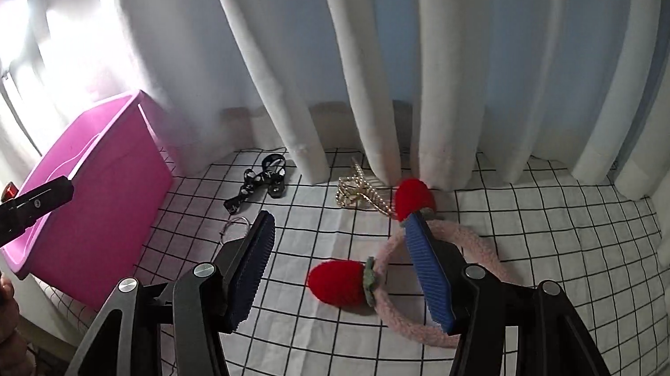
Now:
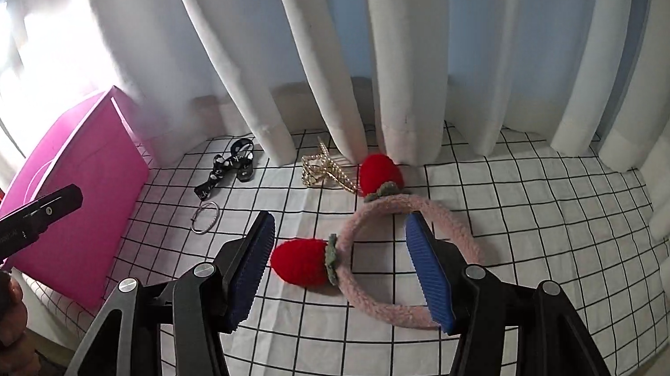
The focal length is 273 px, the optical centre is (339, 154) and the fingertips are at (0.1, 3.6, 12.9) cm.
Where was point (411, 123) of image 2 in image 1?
[449, 149]
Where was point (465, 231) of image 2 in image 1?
[493, 257]
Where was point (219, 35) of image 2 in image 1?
[263, 50]
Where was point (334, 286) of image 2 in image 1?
[371, 308]
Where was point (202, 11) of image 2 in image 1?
[247, 24]
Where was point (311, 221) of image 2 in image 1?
[346, 241]
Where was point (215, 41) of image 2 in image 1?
[258, 56]
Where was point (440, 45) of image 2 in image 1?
[485, 77]
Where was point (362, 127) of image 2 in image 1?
[398, 150]
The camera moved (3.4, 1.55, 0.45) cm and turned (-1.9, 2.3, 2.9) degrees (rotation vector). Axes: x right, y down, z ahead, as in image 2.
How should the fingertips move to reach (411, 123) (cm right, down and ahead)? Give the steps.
Same point in image 1: (449, 149)
Lens distortion: too large to triangulate
Depth by eye ≈ 30.8 cm
Right of the camera ≈ 8.3 cm
Down from the camera ≈ -3.6 cm
From the fingertips = (right, down, depth) - fingertips = (8.3, -3.6, 30.8) - (0.1, 3.6, 12.9) = (8.2, -7.2, 17.9) cm
Between the fingers? no
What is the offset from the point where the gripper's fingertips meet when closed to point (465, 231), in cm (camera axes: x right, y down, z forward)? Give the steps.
Same point in image 1: (493, 257)
Lens distortion: too large to triangulate
Depth by eye ≈ 26.0 cm
Right of the camera ≈ 13.4 cm
Down from the camera ≈ 8.2 cm
From the fingertips = (right, down, depth) - fingertips = (13.4, 8.2, 26.0) - (0.1, 3.6, 12.9) = (13.3, 4.6, 13.1) cm
Between the fingers? no
